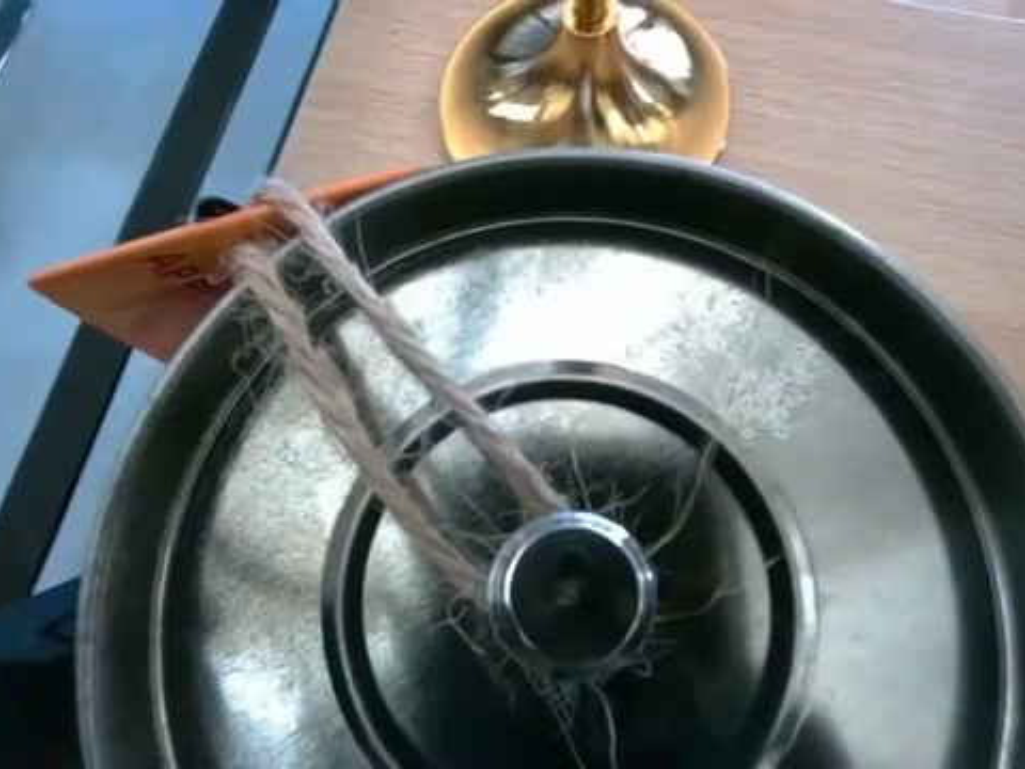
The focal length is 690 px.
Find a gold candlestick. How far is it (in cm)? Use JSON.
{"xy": [596, 73], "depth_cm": 14.5}
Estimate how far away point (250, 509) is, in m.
0.07
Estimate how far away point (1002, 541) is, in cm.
6.7
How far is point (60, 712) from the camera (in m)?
0.06
